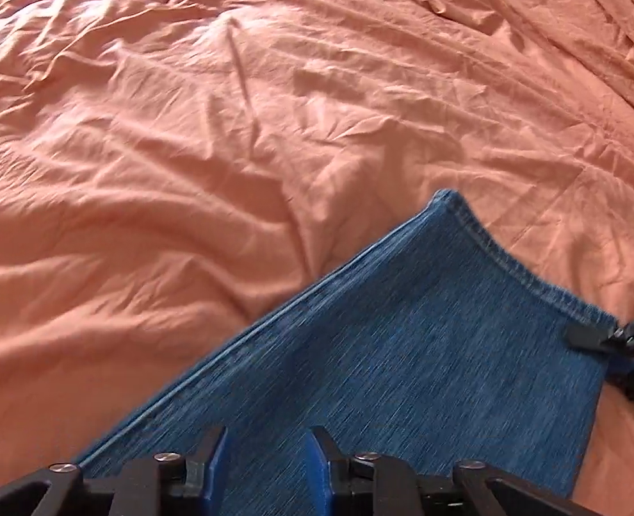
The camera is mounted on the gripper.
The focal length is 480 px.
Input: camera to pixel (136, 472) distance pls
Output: 8.7 cm
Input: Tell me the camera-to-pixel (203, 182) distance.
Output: 31.0 cm
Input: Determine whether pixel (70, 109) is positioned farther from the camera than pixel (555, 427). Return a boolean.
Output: true
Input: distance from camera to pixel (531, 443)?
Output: 23.3 cm
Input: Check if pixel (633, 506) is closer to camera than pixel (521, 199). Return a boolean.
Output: true
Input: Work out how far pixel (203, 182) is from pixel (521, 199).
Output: 26.3 cm
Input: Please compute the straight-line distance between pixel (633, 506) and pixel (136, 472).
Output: 28.5 cm
